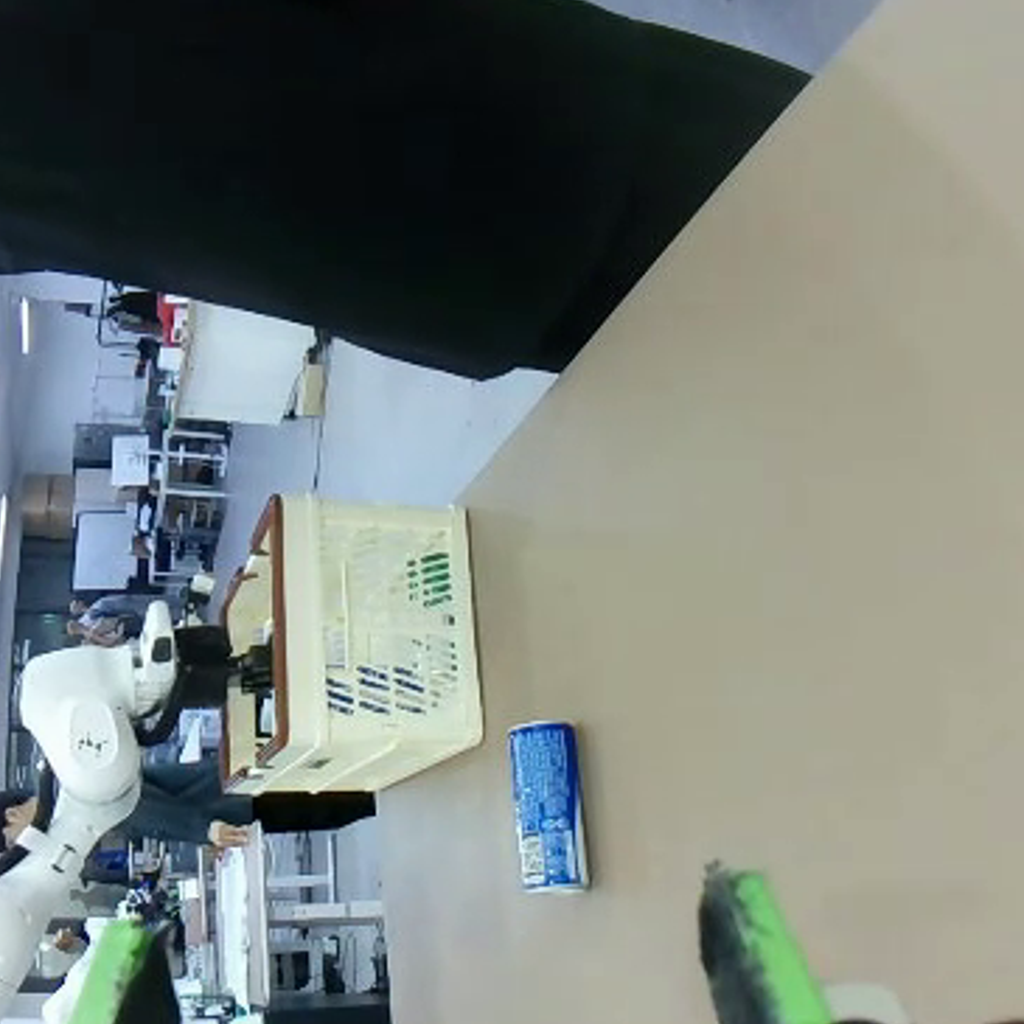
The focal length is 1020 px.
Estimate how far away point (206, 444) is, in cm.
539.3
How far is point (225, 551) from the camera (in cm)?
544.5
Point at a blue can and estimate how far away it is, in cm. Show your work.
Position in the image: (545, 756)
Opposite edges: (541, 722), (555, 890)
Span in the image = sqrt((555 - 541)^2 + (890 - 722)^2) = 169 px
True span: about 12.9 cm
Distance from the camera = focal length * true span / span in the image = 1020 * 12.9 / 169 = 77.9 cm
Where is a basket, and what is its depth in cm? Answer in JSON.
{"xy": [357, 590], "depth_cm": 97.2}
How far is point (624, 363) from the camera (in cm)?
74.4
